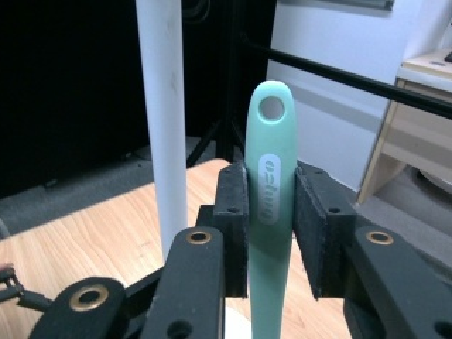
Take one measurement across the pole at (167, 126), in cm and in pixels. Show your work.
Physical size ≈ 1.8 cm
Edges: (149, 129), (184, 125)
Apparent size = √((184 - 149)² + (129 - 125)²) = 35 px
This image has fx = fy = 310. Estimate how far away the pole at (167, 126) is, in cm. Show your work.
Distance from the camera = focal length × physical size / apparent size = 310 × 1.8 / 35 = 15.9 cm
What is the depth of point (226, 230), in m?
0.076
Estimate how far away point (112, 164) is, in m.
1.711
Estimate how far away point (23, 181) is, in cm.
127.3
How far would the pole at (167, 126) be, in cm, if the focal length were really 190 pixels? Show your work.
Distance from the camera = focal length × physical size / apparent size = 190 × 1.8 / 35 = 9.8 cm
